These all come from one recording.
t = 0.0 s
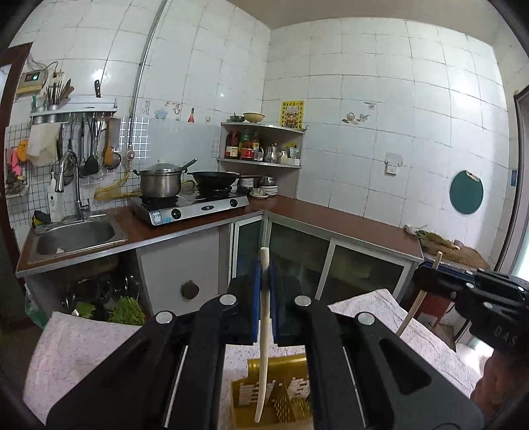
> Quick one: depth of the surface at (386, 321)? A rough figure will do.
0.46 meters
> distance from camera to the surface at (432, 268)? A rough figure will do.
0.11 meters
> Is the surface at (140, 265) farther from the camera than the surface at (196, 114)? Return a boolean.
false
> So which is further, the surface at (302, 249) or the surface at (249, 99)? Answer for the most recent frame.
the surface at (249, 99)
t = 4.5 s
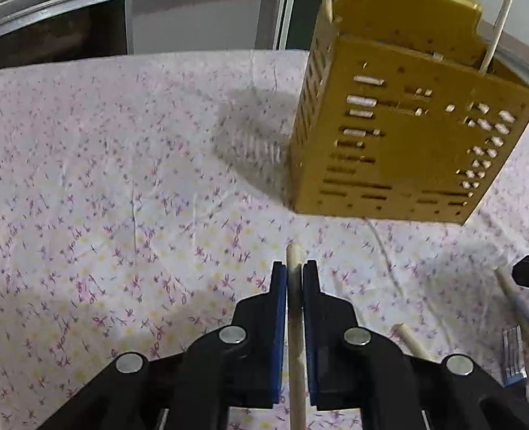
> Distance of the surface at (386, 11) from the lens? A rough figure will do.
0.19 meters
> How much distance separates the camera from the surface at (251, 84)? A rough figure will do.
0.34 meters
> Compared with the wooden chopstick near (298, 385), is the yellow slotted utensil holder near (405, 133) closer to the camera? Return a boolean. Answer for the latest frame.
false
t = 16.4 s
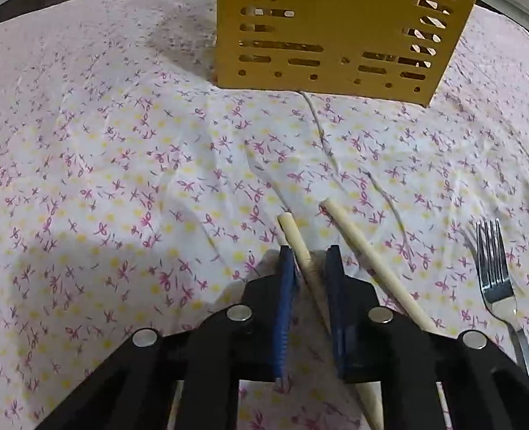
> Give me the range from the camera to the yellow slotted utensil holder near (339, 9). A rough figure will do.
0.14 meters
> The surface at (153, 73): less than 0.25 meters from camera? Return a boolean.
true
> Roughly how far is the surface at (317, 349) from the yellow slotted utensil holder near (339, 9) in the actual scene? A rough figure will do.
0.17 meters
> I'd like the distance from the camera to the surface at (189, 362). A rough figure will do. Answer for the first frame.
0.05 meters
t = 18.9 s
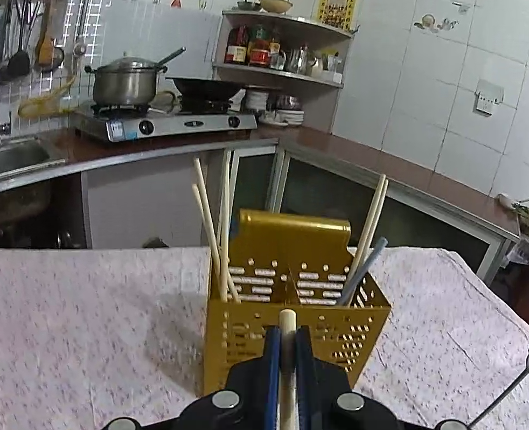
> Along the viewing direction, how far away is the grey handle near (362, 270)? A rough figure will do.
0.31 meters
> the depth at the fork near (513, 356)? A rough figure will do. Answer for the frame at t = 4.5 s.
0.17 meters
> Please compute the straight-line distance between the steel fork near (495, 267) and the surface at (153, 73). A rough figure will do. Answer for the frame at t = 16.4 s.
0.24 meters
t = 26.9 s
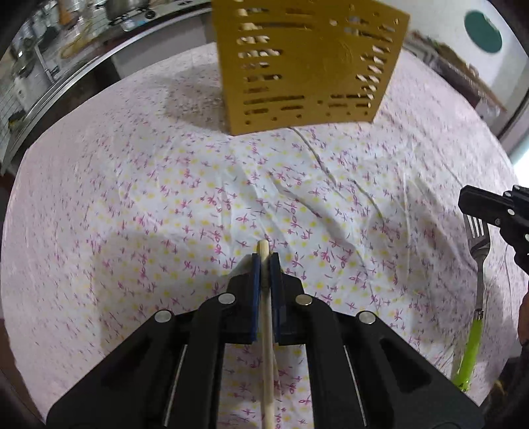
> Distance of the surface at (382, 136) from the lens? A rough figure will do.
0.18 meters
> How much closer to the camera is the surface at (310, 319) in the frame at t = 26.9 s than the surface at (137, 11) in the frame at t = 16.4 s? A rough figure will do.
0.17 meters
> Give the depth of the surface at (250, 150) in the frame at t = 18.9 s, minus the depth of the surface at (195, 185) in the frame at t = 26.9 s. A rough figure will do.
1.26 meters
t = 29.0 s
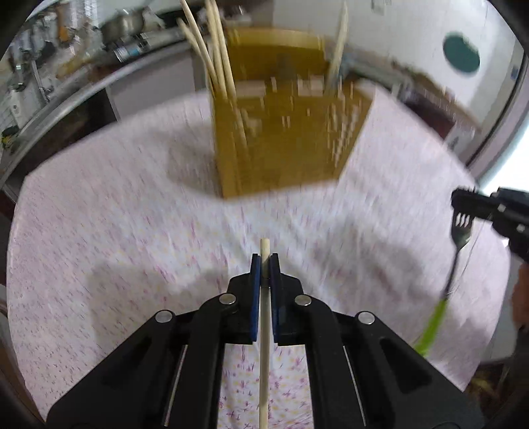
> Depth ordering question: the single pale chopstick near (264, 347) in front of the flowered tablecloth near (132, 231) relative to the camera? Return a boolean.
true
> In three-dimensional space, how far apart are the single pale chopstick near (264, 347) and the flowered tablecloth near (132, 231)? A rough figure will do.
0.18 meters
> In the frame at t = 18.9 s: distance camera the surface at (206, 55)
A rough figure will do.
1.71 meters
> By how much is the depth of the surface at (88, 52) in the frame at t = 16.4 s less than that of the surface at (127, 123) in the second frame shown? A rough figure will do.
0.07 meters
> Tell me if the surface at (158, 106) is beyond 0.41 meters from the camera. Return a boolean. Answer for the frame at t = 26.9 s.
false
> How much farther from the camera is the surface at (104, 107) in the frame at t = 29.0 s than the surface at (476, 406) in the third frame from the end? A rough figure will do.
0.31 meters
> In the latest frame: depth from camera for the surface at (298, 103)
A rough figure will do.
0.15 meters
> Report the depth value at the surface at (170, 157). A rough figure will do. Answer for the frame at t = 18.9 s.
1.17 meters
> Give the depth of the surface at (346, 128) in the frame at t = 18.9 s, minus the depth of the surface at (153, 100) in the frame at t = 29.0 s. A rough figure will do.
1.08 meters
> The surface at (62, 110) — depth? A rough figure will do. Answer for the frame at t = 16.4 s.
0.16 meters
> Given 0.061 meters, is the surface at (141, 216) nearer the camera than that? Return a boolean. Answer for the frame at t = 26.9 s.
false
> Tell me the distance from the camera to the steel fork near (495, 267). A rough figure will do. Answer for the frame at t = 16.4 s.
0.13 meters
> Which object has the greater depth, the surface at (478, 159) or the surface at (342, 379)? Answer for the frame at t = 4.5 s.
the surface at (478, 159)
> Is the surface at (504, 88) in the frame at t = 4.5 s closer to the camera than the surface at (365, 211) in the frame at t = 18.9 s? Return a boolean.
true
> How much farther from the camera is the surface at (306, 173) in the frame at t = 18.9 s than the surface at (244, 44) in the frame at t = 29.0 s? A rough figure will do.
1.37 meters
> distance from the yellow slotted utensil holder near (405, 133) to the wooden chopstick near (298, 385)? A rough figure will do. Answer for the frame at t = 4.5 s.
0.15 meters
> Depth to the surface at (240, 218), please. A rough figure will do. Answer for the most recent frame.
0.21 meters
